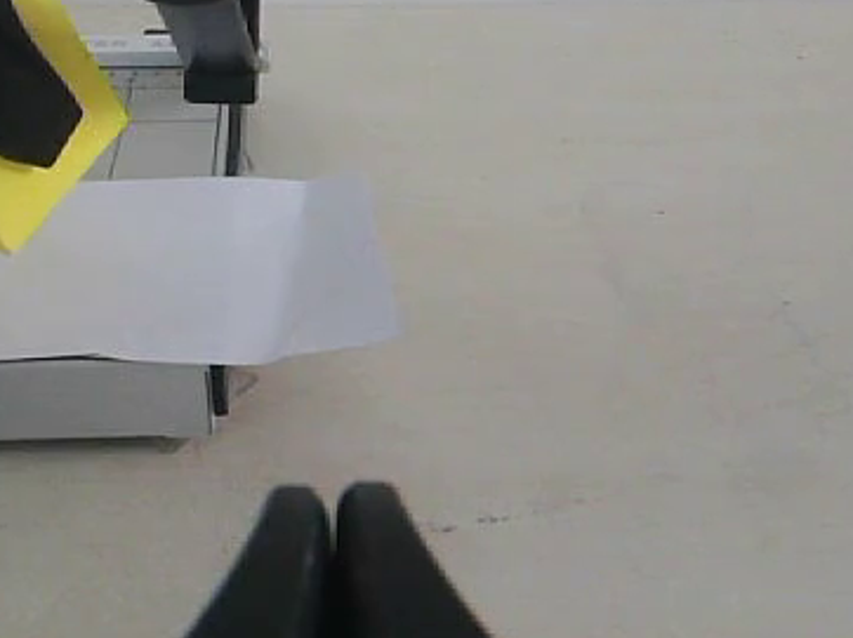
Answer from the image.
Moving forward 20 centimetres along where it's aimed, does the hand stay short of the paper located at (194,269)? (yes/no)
Yes.
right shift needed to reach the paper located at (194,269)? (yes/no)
No.
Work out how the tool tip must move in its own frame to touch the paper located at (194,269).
Left 4.4 centimetres, then down 6.8 centimetres, then forward 27.0 centimetres.
